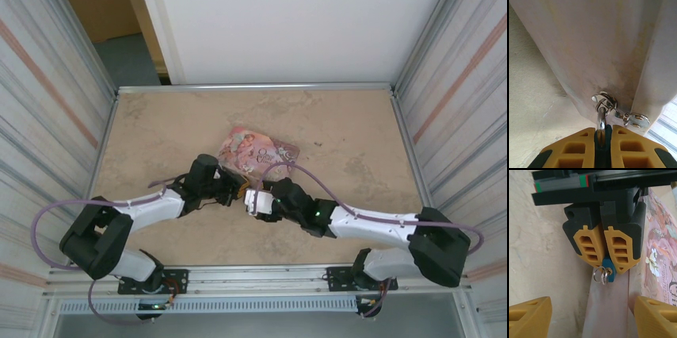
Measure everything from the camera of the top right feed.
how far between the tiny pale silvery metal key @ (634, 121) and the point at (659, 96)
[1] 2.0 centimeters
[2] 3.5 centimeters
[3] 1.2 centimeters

[2] 3.5 centimeters

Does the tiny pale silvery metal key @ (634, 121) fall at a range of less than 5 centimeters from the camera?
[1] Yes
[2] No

[2] No

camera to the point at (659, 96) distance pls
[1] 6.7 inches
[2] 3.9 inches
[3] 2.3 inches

[3] 2.3 inches

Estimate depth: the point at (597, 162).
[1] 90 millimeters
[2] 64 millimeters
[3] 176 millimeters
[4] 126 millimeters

[2] 64 millimeters

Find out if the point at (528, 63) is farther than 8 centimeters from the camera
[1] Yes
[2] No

[1] Yes

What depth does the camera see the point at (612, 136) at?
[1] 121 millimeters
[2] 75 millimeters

[2] 75 millimeters

